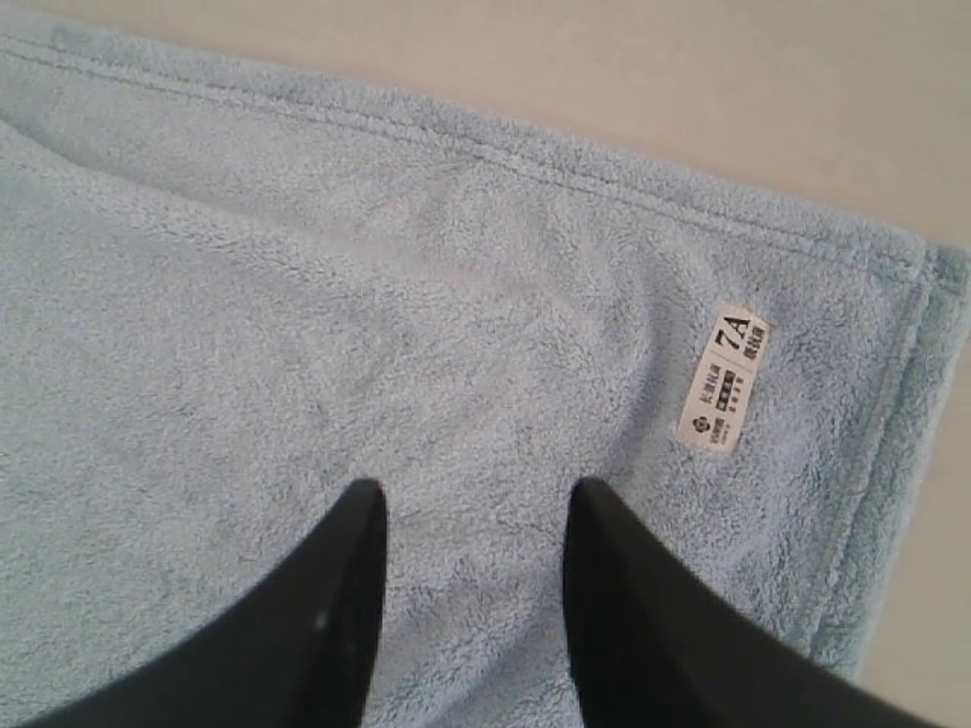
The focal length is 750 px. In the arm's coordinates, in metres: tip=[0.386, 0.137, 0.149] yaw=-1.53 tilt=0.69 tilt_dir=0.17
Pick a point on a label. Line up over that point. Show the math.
Label: pixel (713, 417)
Going straight down, the gripper lands at: (516, 561)
Offset right in the picture ≈ 0.070 m
Offset up in the picture ≈ 0.049 m
Picture right, in the arm's axes = (cos(yaw), sin(yaw)) = (cos(-1.53), sin(-1.53)) = (0.041, -0.999)
Picture up, in the arm's axes = (-sin(yaw), cos(yaw)) = (0.999, 0.041)
Move = offset right × picture right + offset up × picture up = 0.070 × (0.041, -0.999) + 0.049 × (0.999, 0.041) = (0.052, -0.068) m
Target = tip + move = (0.386, 0.137) + (0.052, -0.068) = (0.438, 0.069) m
Distance to move = √(0.052² + (-0.068)²) = 0.086 m
Lined up before moving (within 0.02 m)? 0.086 ≥ 0.02, so no
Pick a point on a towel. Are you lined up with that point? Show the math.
Towel: pixel (289, 284)
Going straight down, the gripper lands at: (516, 561)
Offset right in the picture ≈ -0.090 m
Offset up in the picture ≈ 0.105 m
Picture right, in the arm's axes = (cos(yaw), sin(yaw)) = (cos(-1.53), sin(-1.53)) = (0.041, -0.999)
Picture up, in the arm's axes = (-sin(yaw), cos(yaw)) = (0.999, 0.041)
Move = offset right × picture right + offset up × picture up = -0.090 × (0.041, -0.999) + 0.105 × (0.999, 0.041) = (0.101, 0.094) m
Target = tip + move = (0.386, 0.137) + (0.101, 0.094) = (0.487, 0.231) m
Distance to move = √(0.101² + 0.094²) = 0.138 m
Lined up (within 0.02 m)? 0.138 ≥ 0.02, so no
